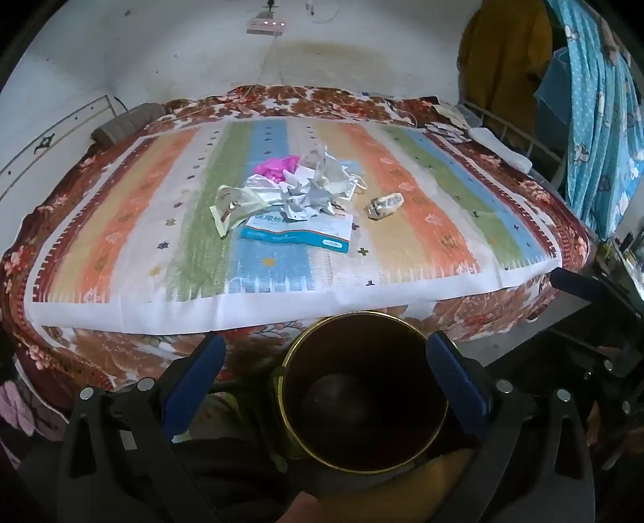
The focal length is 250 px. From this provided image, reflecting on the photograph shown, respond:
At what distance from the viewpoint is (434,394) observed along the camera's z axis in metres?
0.321

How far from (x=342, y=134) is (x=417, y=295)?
25.69 inches

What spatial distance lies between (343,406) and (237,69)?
149.8 centimetres

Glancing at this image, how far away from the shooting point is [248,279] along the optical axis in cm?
33.0

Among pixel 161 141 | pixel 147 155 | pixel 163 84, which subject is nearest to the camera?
pixel 147 155

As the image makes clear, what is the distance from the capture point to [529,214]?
0.558 meters

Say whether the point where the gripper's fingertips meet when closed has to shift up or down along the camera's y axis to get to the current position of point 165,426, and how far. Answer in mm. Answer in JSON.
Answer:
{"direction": "down", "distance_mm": 17}

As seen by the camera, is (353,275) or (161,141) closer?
(353,275)

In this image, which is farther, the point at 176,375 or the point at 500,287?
the point at 500,287

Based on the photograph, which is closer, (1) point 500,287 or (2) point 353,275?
(2) point 353,275

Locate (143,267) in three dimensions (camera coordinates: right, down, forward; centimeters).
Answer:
(-29.7, 0.3, 32.2)

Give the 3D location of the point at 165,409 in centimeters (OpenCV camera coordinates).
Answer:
(-5.1, 4.6, 5.7)

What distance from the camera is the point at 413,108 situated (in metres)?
1.111

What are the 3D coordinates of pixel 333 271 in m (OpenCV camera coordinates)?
(0.011, 0.008, 0.359)

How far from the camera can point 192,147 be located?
0.646m

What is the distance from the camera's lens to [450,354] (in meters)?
0.086

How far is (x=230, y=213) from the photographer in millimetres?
365

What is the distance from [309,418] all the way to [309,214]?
1.417 ft

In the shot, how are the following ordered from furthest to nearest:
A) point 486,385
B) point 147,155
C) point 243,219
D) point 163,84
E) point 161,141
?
1. point 163,84
2. point 161,141
3. point 147,155
4. point 243,219
5. point 486,385

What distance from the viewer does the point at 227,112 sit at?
0.894 meters

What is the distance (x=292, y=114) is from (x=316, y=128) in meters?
0.228

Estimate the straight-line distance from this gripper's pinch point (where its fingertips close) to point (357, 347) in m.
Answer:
0.356

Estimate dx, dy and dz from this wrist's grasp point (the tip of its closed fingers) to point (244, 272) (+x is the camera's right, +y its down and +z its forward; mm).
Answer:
(-115, -25, 206)

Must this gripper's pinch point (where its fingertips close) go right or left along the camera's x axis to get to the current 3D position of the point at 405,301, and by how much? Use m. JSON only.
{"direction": "right", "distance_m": 0.129}

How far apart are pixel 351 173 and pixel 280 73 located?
39.16 inches

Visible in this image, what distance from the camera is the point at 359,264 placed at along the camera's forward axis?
0.369m

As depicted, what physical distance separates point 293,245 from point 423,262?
216 millimetres
